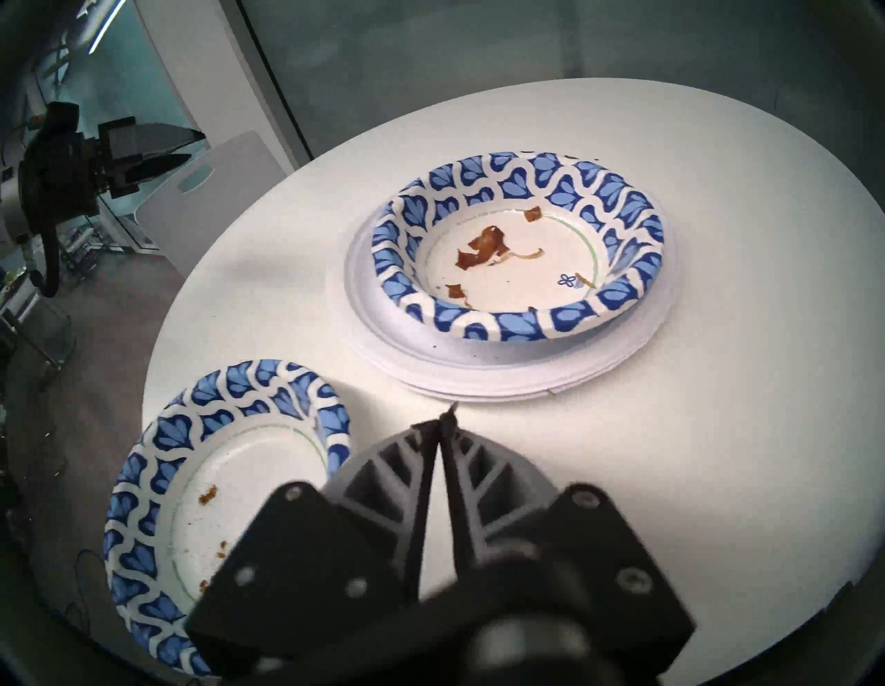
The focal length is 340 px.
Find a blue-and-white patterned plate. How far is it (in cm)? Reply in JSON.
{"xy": [259, 425], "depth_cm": 22.5}
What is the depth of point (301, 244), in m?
0.400
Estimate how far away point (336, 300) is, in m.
0.245
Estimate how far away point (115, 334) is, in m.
2.088
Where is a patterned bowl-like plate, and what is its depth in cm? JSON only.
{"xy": [499, 246], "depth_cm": 25.5}
